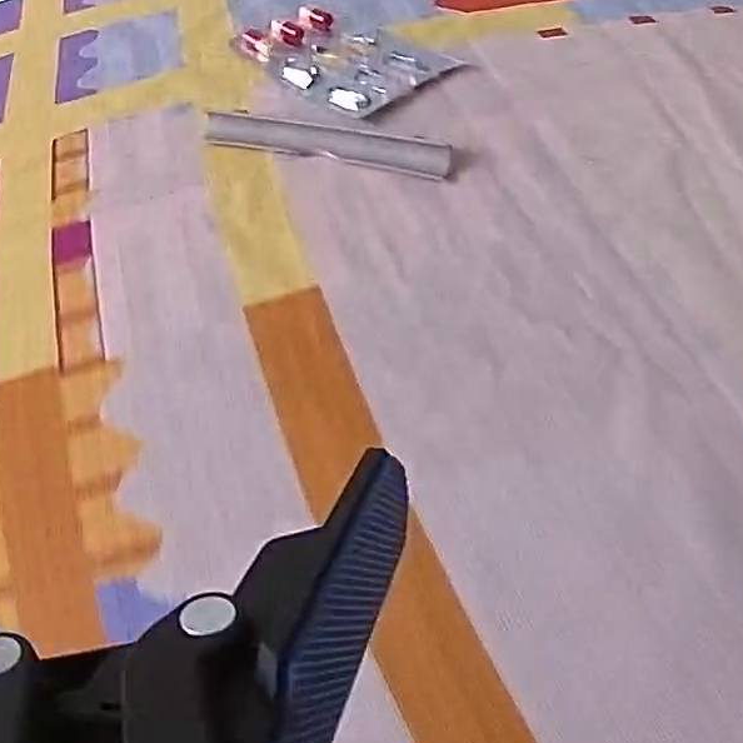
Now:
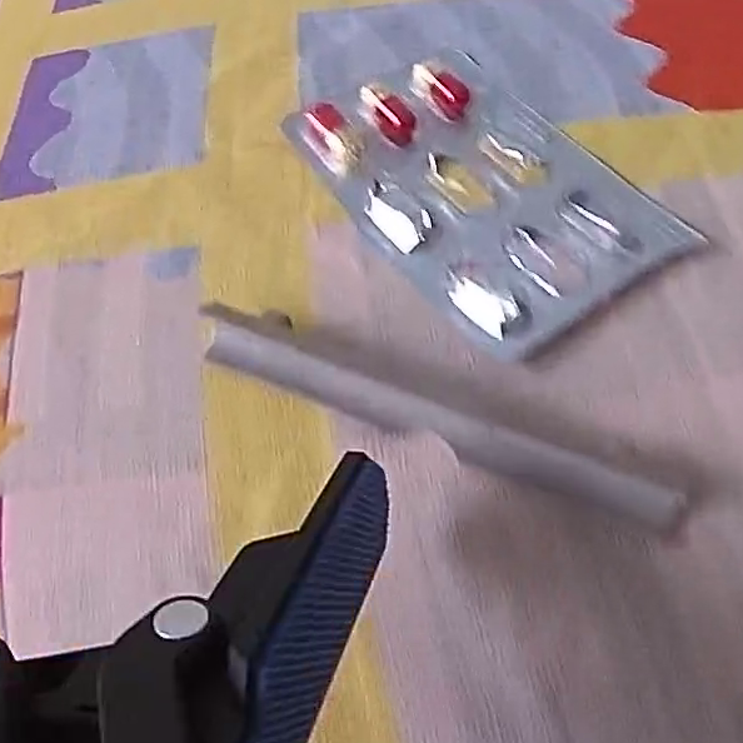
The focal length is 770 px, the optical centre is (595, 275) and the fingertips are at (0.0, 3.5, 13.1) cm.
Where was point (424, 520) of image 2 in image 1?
[322, 184]
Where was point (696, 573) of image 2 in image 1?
[466, 196]
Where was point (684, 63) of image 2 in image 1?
out of view
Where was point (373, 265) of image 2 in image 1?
[286, 95]
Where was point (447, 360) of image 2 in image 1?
[328, 124]
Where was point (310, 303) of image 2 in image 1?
[256, 111]
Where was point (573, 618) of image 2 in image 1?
[399, 212]
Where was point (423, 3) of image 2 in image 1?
out of view
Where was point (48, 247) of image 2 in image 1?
[100, 116]
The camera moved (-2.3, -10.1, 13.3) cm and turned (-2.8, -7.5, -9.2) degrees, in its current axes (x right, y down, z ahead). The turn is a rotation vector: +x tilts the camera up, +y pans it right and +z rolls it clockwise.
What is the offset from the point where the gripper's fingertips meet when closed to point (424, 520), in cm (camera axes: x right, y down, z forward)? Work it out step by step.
In image 1: (322, 184)
Lens distortion: large, but it mostly cancels out here
With the camera's turn undone = (322, 184) rotated by (2.8, 7.5, 9.2) degrees = (449, 116)
Disparity in y = 116 - 520 = -404 px
Pixels from centre = 116 - 275 = -159 px
Depth = (focal length * move down - pixels from centre * move ahead) / disparity = (770 * (-10.1) - (-159) * 13.3) / (-404) = (-7777 - (-2114.7)) / (-404) = -5662.3 / (-404) = 14.0 cm
Right of the camera: about -3.3 cm
Down from the camera: about 4.7 cm
Offset = (right, down, depth) - fingertips = (-3.3, 4.7, 14.0) - (0.0, 3.5, 13.1) = (-3.3, 1.2, 0.9) cm
Between the fingers? maybe
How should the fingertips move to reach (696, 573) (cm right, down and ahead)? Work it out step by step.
In image 1: (466, 196)
Lens distortion: large, but it mostly cancels out here
With the camera's turn undone = (466, 196) rotated by (2.8, 7.5, 9.2) degrees = (584, 148)
Disparity in y = 148 - 573 = -425 px
Pixels from centre = 148 - 275 = -127 px
Depth = (focal length * move down - pixels from centre * move ahead) / disparity = (770 * (-10.1) - (-127) * 13.3) / (-425) = (-7777 - (-1689.1)) / (-425) = -6087.9 / (-425) = 14.3 cm
Right of the camera: about 2.0 cm
Down from the camera: about 5.9 cm
Offset = (right, down, depth) - fingertips = (2.0, 5.9, 14.3) - (0.0, 3.5, 13.1) = (2.0, 2.4, 1.2) cm
Between the fingers? no
